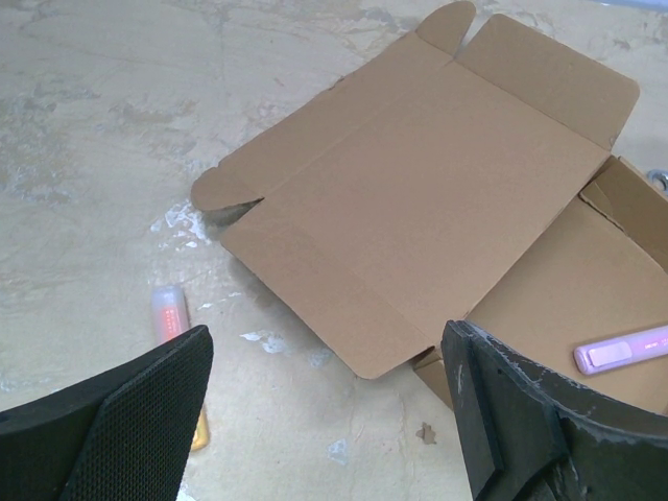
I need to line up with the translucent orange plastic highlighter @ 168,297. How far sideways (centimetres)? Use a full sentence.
With respect to the gripper tips, the lateral displacement of the translucent orange plastic highlighter @ 168,297 is 13.4 centimetres to the left.
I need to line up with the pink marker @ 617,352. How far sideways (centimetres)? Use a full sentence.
With respect to the gripper tips, the lateral displacement of the pink marker @ 617,352 is 22.6 centimetres to the right.
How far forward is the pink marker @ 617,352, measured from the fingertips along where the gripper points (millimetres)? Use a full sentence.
Moving straight along its axis, the tool tip reaches the level of the pink marker @ 617,352 after 106 millimetres.
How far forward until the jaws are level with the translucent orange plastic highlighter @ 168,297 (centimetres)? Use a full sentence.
Looking down the gripper's axis, the fingertips are behind the translucent orange plastic highlighter @ 168,297 by 11.8 centimetres.
